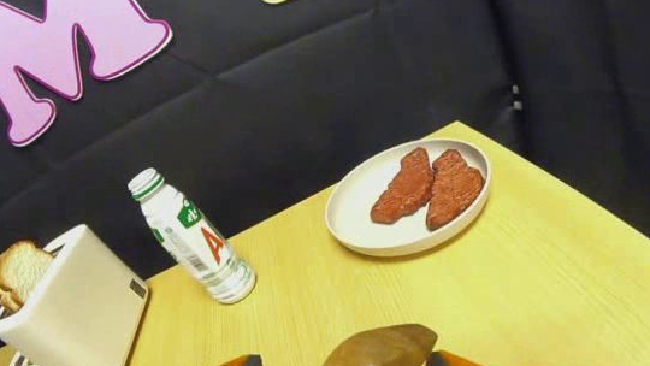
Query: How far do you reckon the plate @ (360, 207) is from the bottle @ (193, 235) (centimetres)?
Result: Around 21.4 cm
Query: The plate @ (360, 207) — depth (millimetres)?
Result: Around 498 mm
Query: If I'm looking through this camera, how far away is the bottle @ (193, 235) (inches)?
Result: Around 16.1 in
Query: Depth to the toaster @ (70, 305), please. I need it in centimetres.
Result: Around 38.0 cm
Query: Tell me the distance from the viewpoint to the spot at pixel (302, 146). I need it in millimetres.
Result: Around 707 mm
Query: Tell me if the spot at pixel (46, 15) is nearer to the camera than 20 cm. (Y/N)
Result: N
